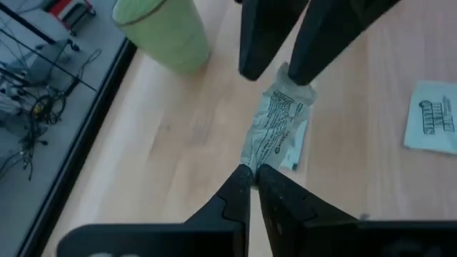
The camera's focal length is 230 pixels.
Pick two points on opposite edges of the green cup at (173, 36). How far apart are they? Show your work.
Actual span ≈ 9.2 cm
Edge pixels: (127, 36), (206, 36)
Apparent span = 206 − 127 = 79 px
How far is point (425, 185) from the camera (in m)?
0.167
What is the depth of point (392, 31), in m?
0.230
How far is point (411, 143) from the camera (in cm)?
18.2
